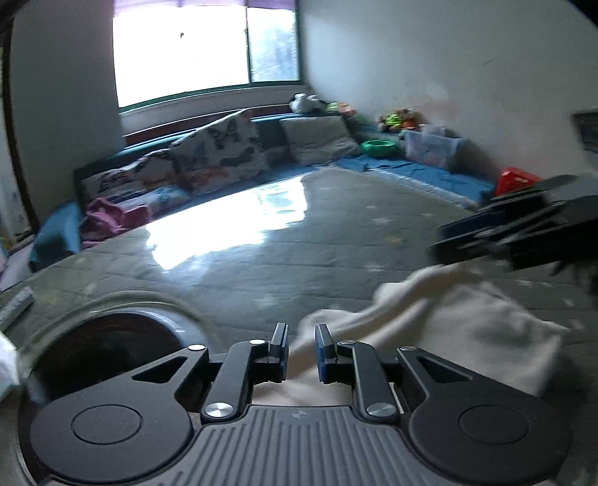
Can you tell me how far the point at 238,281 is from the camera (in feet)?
1.050

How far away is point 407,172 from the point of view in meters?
1.701

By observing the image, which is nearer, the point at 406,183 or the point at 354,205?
the point at 354,205

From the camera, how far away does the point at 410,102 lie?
198.6cm

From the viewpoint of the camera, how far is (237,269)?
1.119 feet

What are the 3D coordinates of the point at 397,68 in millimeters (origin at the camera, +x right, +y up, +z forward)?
(839, 1711, 1903)

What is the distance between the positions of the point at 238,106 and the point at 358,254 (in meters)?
2.736

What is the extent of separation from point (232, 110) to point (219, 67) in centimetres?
54.0

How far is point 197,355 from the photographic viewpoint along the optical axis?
0.091 meters

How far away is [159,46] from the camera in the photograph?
1.785 metres

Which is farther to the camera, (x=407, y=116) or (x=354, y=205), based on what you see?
(x=407, y=116)

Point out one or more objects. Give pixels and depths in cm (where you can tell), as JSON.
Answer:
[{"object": "cream-white garment", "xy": [460, 325], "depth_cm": 23.2}, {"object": "glass-topped table", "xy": [284, 239]}]

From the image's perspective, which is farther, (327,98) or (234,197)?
(327,98)

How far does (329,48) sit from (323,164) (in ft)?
5.291

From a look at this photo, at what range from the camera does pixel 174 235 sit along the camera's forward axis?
1.436 ft

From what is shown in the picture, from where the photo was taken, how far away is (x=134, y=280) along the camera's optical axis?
0.334m

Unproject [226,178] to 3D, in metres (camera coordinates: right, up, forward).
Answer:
(-0.508, 0.558, 1.750)

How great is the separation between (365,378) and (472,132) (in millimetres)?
2293
